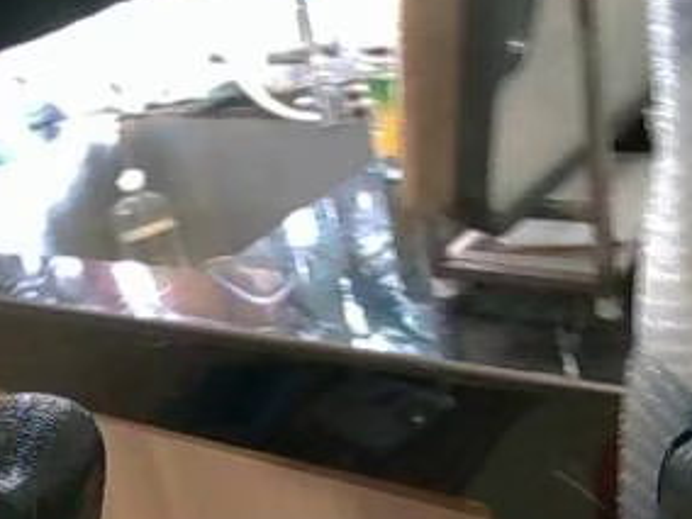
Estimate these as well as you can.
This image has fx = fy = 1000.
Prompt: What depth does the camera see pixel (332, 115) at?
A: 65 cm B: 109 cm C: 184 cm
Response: B

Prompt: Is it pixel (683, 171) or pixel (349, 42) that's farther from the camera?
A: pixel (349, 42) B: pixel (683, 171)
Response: A

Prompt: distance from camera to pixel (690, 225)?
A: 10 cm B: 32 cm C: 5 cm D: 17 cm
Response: B

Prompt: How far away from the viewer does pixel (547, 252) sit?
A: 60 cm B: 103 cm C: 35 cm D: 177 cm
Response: A

